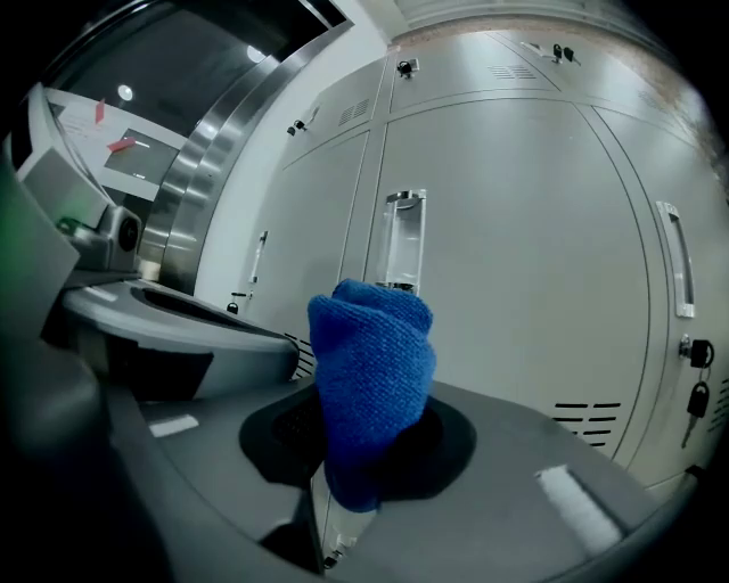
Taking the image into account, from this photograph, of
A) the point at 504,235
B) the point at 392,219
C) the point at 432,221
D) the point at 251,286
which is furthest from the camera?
the point at 251,286

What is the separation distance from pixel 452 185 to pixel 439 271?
0.280 feet

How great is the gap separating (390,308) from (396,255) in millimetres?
95

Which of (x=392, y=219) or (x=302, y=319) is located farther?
(x=302, y=319)

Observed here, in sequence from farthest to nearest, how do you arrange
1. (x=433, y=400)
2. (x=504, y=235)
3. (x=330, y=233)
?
(x=330, y=233), (x=504, y=235), (x=433, y=400)

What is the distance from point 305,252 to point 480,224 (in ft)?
0.674

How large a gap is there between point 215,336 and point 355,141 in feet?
1.005

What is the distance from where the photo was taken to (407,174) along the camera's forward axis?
16.4 centimetres

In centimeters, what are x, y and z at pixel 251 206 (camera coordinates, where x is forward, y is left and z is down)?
(36.5, 28.5, -20.8)

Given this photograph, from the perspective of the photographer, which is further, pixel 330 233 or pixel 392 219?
pixel 330 233

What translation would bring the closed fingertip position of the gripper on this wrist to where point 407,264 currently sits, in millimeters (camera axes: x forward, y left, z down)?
(42, -45, -74)

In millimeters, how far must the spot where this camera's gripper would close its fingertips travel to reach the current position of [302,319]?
125

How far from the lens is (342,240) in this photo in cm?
19.5

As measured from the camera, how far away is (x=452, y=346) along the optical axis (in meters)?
0.117

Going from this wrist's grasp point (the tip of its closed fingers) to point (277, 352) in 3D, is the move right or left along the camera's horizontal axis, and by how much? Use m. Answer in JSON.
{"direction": "left", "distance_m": 0.037}

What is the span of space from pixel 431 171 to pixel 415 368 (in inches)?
7.14

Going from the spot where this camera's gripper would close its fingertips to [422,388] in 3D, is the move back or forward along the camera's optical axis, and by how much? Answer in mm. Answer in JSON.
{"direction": "back", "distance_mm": 51}

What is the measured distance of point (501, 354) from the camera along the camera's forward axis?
97 millimetres

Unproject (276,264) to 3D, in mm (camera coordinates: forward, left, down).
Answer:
(268, 147, -40)

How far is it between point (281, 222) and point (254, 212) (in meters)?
0.170

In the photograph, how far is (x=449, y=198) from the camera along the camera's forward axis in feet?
0.445

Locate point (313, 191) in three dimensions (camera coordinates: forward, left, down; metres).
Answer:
(0.251, 0.081, -0.157)

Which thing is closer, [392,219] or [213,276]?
[392,219]

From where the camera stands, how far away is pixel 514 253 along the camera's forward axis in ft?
0.337

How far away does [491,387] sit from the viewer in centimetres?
9.6

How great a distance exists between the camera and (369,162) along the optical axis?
0.647 feet

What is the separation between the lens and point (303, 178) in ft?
0.924
